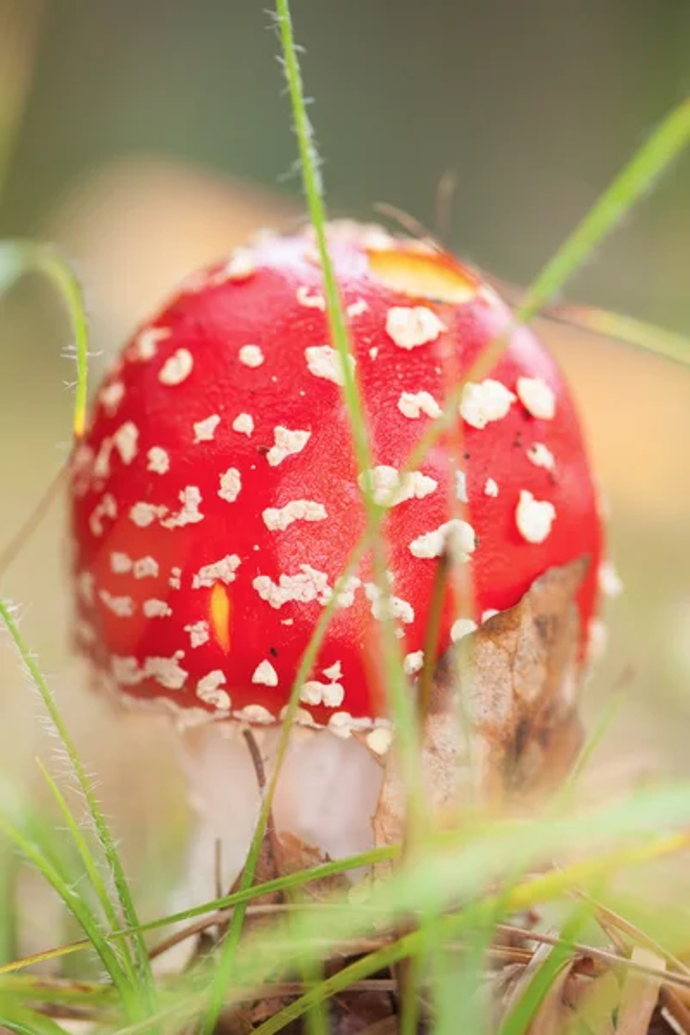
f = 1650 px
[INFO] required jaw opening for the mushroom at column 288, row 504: 6.4 centimetres
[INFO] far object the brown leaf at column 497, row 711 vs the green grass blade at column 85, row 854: The brown leaf
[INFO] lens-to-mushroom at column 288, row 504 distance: 18.5 centimetres
